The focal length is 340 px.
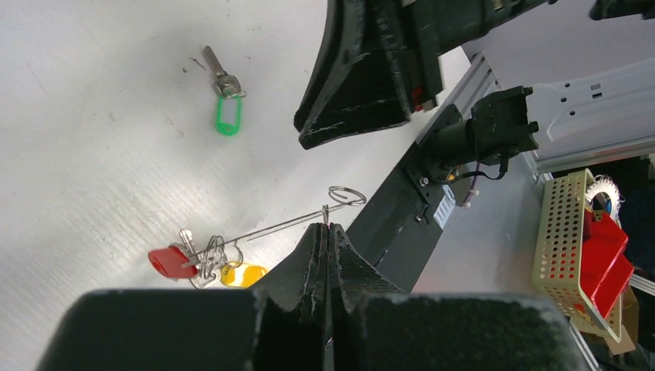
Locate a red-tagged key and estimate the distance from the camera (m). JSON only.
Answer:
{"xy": [170, 262], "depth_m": 0.264}

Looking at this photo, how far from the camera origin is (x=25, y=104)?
23.4 cm

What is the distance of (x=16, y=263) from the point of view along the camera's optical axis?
216 mm

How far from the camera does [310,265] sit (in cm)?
9.3

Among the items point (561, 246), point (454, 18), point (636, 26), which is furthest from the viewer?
point (561, 246)

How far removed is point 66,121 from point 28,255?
0.320ft

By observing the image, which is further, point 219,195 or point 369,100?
point 219,195

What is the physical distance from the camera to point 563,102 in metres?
0.385

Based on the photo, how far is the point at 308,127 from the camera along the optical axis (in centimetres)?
23.7

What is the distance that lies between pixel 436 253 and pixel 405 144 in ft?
0.535

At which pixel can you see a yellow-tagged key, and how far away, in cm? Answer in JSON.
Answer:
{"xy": [243, 272], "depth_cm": 30.3}

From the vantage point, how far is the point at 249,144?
0.333 meters

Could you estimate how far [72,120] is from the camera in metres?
0.249

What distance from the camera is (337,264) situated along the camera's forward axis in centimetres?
9.4

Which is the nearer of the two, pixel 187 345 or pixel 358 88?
pixel 187 345

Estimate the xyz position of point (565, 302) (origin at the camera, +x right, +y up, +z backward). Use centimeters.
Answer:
(44.1, -21.4, -62.5)

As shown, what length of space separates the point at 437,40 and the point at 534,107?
289mm

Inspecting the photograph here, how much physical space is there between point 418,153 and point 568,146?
0.425 meters

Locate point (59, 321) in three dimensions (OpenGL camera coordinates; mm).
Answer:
(-183, -89, -222)
